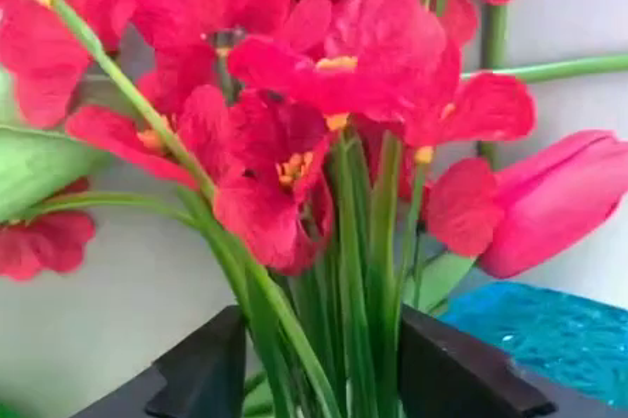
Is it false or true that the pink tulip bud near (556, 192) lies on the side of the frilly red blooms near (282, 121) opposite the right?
false
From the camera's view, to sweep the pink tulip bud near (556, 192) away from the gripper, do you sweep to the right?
yes
